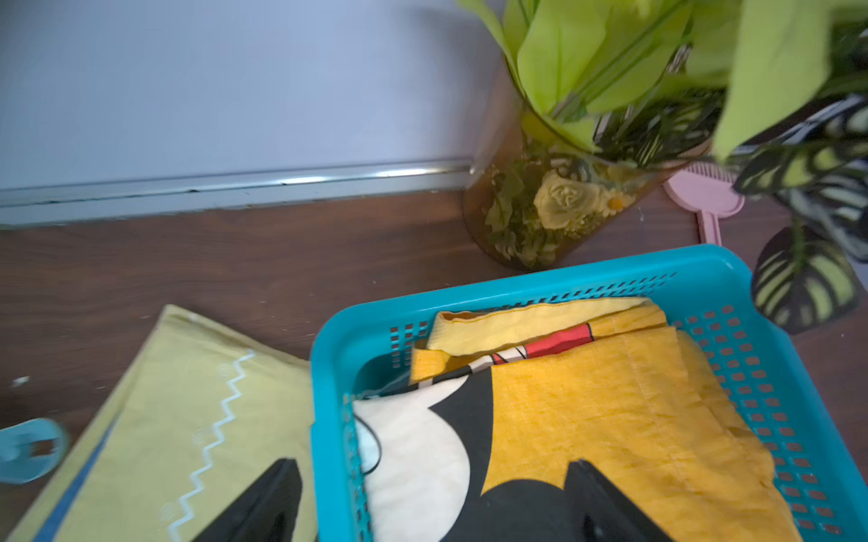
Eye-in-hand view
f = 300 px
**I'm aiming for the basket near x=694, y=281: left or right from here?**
Looks like right.

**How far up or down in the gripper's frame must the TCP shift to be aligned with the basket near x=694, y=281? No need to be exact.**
Move 0.04 meters down.

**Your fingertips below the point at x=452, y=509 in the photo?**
No.

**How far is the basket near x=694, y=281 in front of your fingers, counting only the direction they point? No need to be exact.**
That'd be 0.18 meters.

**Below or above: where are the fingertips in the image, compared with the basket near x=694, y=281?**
The fingertips appear below the basket near x=694, y=281 in the image.

